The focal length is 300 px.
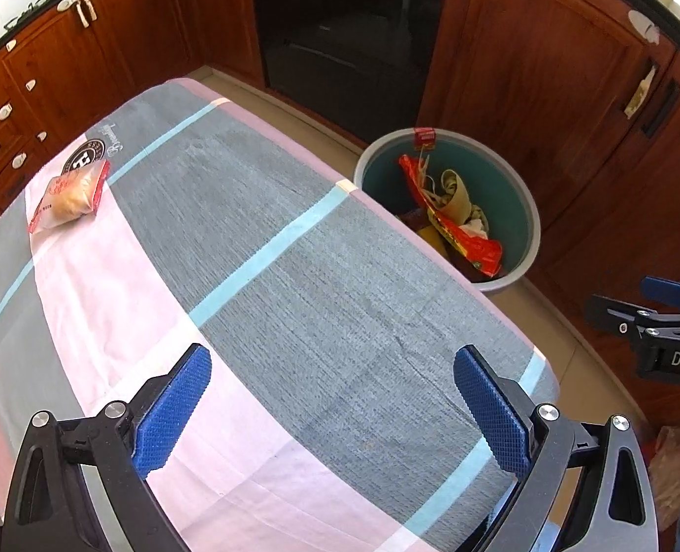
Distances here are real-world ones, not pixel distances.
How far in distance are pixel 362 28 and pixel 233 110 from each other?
0.427 m

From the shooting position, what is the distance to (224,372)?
0.603 feet

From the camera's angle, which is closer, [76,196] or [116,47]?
[76,196]

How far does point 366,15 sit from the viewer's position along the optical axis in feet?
1.477

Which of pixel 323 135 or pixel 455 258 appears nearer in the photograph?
pixel 455 258

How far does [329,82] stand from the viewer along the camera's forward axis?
700 mm

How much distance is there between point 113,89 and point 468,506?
152.1 cm

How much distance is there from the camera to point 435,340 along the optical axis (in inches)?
7.71

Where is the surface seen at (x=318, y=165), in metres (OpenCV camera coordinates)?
(-0.019, -0.098, 0.256)

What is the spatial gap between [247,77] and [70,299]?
1.069 metres

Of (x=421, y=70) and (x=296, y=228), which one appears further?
(x=421, y=70)

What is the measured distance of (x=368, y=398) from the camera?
7.12 inches

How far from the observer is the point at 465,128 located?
1.703 ft

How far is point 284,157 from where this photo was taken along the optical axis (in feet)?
0.846

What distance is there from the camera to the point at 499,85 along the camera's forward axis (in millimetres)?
392

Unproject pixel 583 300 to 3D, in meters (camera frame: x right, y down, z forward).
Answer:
(0.582, 0.066, 0.551)

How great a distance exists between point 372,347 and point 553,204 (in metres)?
0.521

